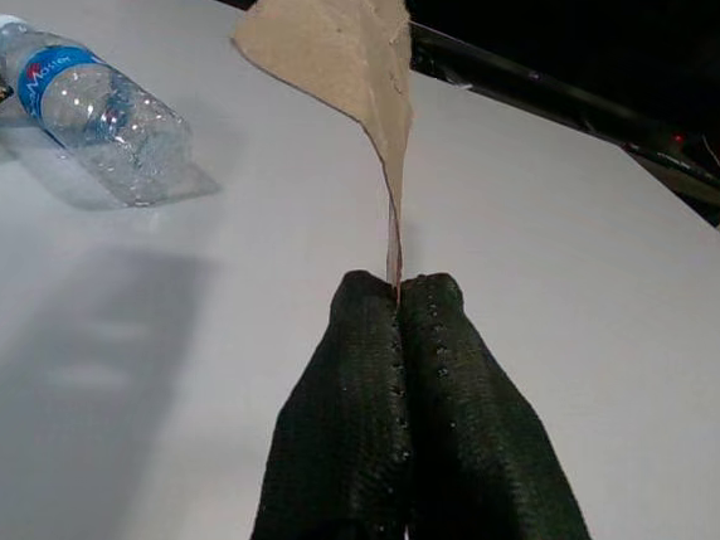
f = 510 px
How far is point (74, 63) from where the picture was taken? approximately 10.2 in
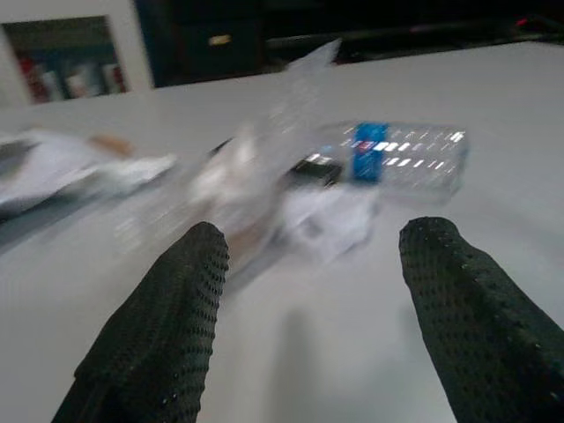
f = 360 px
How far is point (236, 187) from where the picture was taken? approximately 8.3 in
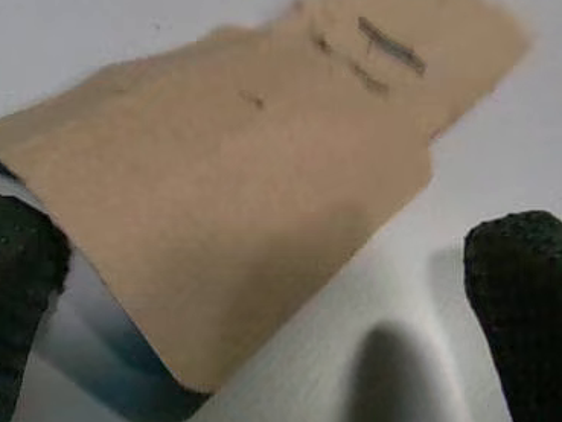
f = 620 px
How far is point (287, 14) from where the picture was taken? approximately 5.5 in
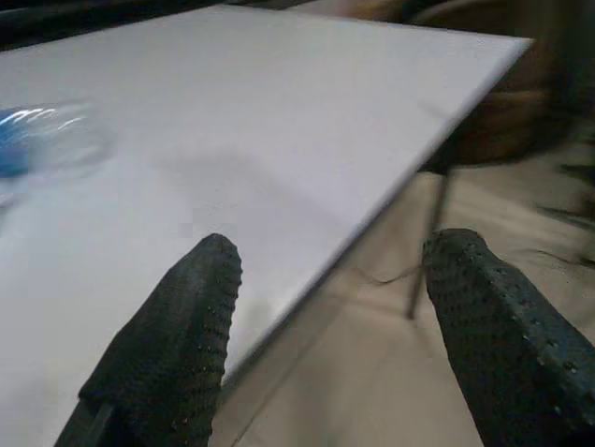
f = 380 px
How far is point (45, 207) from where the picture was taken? approximately 11.5 in
